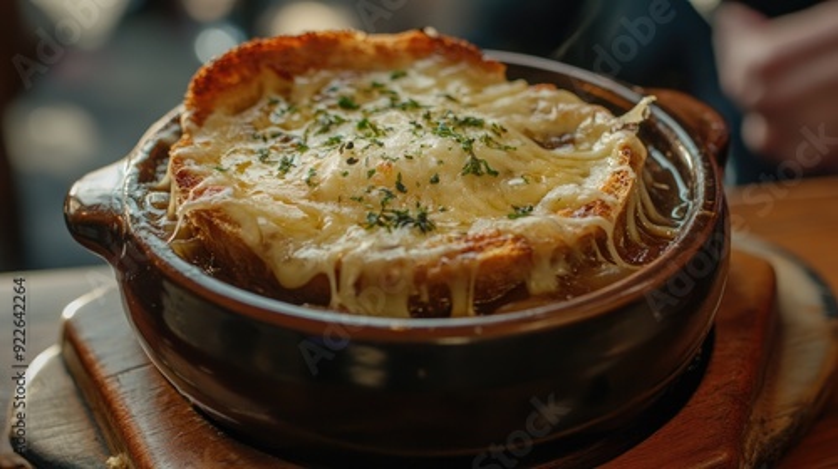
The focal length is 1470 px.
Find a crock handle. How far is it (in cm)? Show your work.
Location: (98, 210)
Edge pixels: (94, 252), (103, 168)
Apparent size = sqrt((103 - 94)^2 + (252 - 168)^2) = 84 px
Real size ≈ 2.0 cm
Distance = focal length * real size / apparent size = 1470 * 2.0 / 84 = 35.0 cm
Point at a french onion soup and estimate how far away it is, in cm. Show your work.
Location: (406, 181)
Edge pixels: (170, 156), (677, 206)
Apparent size = sqrt((677 - 170)^2 + (206 - 156)^2) = 509 px
Real size ≈ 12.0 cm
Distance = focal length * real size / apparent size = 1470 * 12.0 / 509 = 34.7 cm
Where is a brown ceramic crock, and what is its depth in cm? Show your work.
Location: (423, 359)
Edge pixels: (141, 339), (719, 293)
Apparent size = sqrt((719 - 141)^2 + (339 - 293)^2) = 580 px
Real size ≈ 12.3 cm
Distance = focal length * real size / apparent size = 1470 * 12.3 / 580 = 31.2 cm
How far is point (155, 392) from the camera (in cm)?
35.6
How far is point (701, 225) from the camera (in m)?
0.34
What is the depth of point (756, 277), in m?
0.41
